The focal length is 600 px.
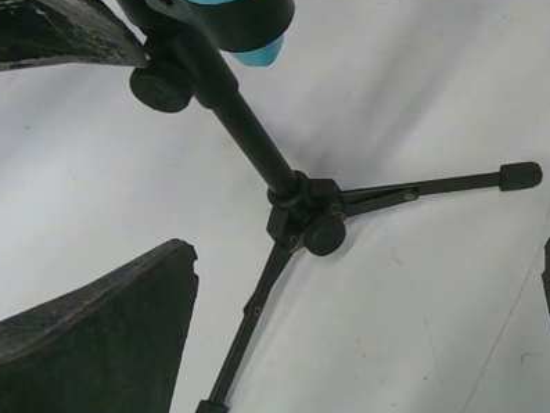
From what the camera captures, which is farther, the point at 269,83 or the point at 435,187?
the point at 269,83

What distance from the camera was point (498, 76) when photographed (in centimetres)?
34.4

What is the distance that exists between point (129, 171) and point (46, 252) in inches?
2.96

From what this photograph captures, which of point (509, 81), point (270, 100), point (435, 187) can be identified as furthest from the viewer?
point (270, 100)

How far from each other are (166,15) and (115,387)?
13.6 cm

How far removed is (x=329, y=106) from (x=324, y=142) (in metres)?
0.03

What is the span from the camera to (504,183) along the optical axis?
0.30m

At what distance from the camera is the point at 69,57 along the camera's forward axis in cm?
20.1

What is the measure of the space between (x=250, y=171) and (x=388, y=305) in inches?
5.43

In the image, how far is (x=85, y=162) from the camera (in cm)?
46.3

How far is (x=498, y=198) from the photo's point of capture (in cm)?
29.9

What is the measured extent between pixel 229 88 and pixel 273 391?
5.84 inches

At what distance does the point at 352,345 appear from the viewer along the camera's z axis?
290 mm

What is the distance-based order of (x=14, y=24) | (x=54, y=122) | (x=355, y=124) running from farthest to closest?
(x=54, y=122) > (x=355, y=124) > (x=14, y=24)

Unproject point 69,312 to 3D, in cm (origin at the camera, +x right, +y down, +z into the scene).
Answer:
(-3.2, 1.7, 10.2)

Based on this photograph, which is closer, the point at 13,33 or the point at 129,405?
the point at 129,405

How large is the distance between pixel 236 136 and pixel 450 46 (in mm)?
188

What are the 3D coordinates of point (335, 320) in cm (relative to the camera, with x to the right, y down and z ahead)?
(3.2, 5.7, 30.2)

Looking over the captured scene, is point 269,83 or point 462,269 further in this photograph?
point 269,83

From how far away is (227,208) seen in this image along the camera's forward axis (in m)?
0.38

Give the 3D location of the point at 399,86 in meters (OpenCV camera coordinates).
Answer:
(0.080, -0.077, 0.373)

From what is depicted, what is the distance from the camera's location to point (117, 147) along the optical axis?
0.46 metres

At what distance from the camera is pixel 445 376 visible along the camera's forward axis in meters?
0.26
